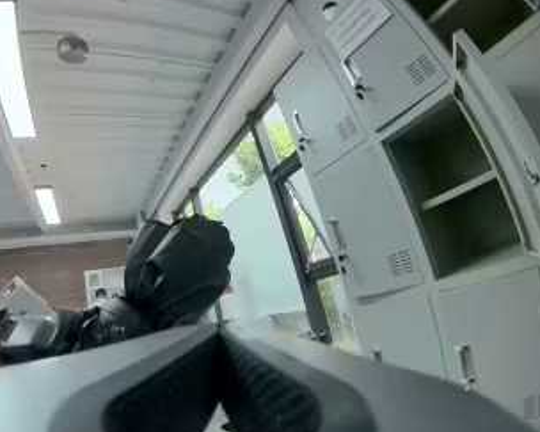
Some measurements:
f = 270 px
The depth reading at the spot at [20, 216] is 3.20 metres.
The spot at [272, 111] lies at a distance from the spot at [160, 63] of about 1.14 metres.
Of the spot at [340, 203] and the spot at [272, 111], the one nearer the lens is the spot at [340, 203].
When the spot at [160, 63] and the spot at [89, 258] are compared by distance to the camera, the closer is the spot at [160, 63].
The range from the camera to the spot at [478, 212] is 0.90 metres.
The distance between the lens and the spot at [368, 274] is 0.87 metres.
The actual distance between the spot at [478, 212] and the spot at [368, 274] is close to 0.50 metres.
